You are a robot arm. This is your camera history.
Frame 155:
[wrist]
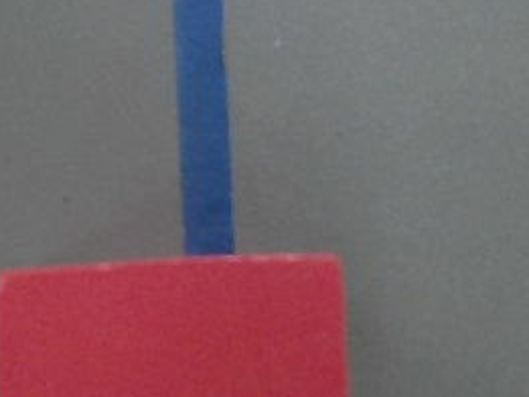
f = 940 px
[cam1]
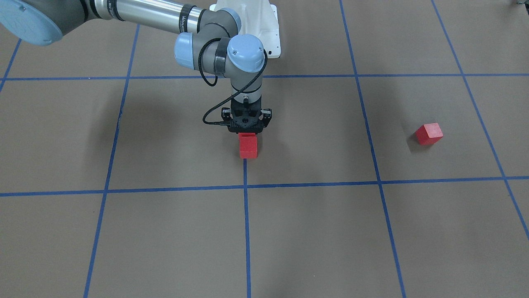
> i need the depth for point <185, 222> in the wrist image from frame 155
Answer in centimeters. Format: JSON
{"estimate_cm": 18.3}
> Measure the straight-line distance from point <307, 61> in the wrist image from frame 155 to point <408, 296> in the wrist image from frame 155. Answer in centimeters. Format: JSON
{"estimate_cm": 5.0}
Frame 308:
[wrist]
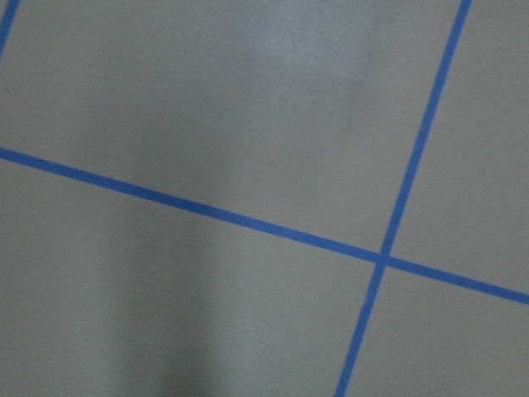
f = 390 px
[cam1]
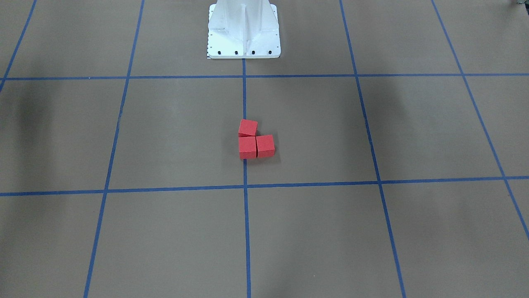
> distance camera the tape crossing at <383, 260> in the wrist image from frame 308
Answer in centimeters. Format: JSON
{"estimate_cm": 38.9}
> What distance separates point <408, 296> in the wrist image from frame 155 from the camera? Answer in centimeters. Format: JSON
{"estimate_cm": 18.9}
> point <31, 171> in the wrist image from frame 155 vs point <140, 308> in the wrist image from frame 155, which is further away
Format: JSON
{"estimate": "point <31, 171> in the wrist image from frame 155"}
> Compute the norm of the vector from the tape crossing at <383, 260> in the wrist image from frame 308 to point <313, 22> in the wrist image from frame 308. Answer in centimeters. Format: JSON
{"estimate_cm": 24.5}
